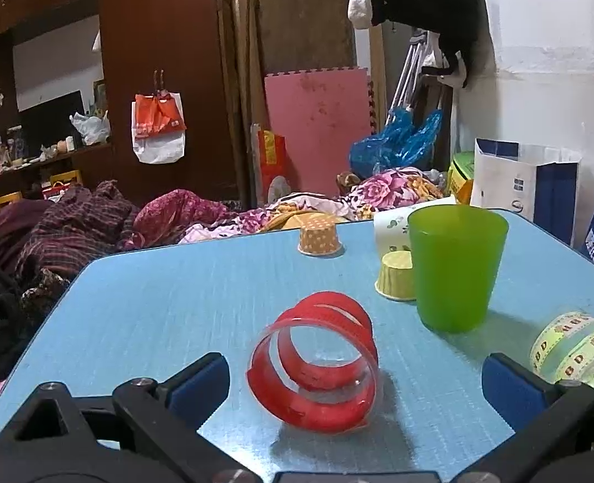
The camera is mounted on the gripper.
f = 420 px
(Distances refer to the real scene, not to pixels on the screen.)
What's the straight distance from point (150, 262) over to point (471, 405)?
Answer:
About 38.7 cm.
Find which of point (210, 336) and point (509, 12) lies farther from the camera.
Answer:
I think point (509, 12).
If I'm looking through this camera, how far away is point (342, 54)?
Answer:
Depth: 278.6 cm.
